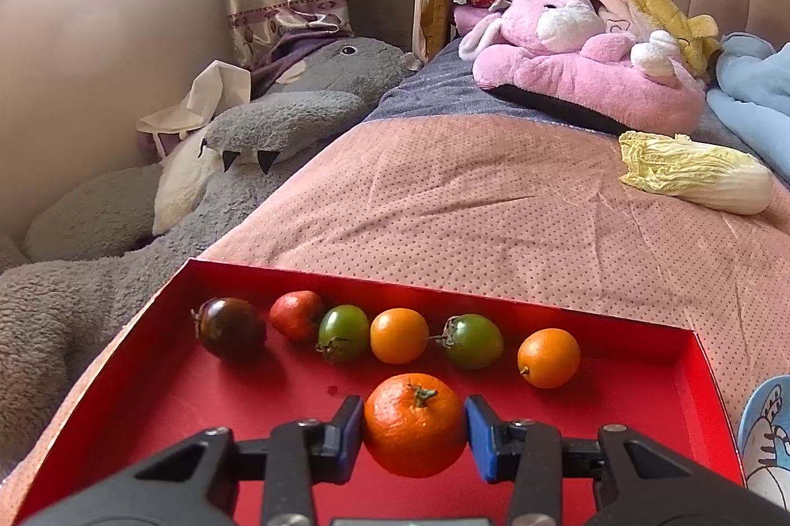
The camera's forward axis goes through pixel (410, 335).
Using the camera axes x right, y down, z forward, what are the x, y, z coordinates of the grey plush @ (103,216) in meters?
(-0.657, -0.183, 0.700)
